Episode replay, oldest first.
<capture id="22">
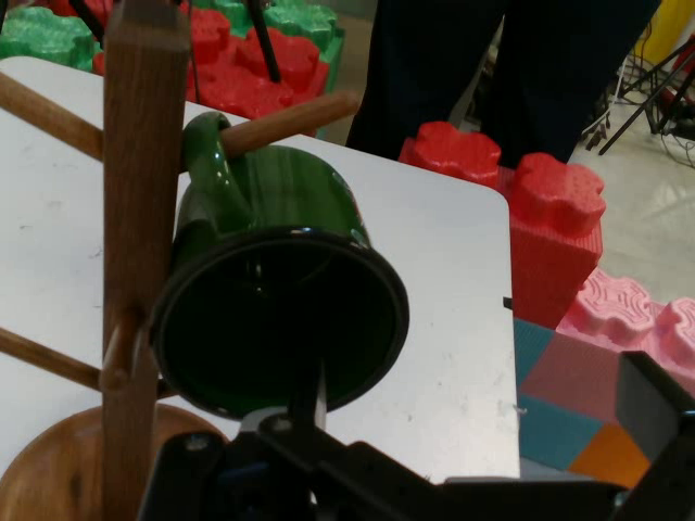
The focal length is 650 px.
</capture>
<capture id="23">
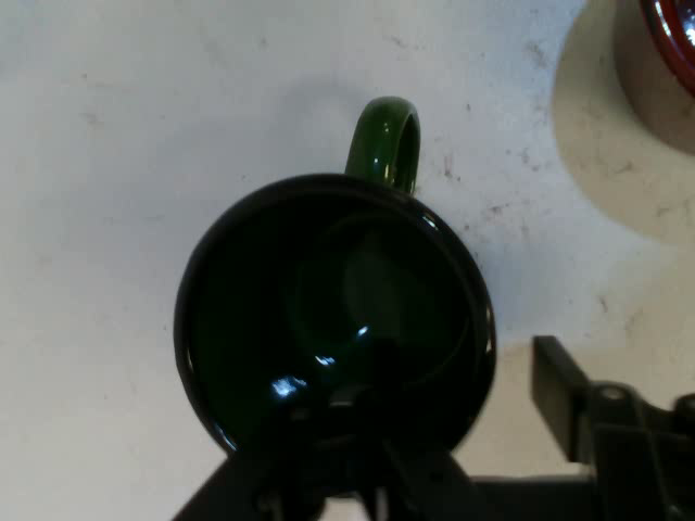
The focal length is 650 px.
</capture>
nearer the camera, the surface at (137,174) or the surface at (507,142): surface at (507,142)
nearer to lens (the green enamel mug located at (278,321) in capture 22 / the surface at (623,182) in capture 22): green enamel mug located at (278,321) in capture 22
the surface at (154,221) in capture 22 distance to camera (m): 0.223
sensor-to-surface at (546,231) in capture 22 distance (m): 0.880
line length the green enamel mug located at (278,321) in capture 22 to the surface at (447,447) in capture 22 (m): 0.251
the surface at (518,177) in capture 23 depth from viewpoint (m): 0.243
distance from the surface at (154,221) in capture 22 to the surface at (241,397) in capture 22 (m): 0.077
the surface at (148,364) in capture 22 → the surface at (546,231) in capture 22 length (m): 0.697
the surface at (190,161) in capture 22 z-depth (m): 0.209
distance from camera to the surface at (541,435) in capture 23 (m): 0.250
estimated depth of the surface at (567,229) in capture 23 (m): 0.241
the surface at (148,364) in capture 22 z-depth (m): 0.285
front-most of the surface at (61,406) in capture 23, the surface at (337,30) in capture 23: surface at (337,30) in capture 23
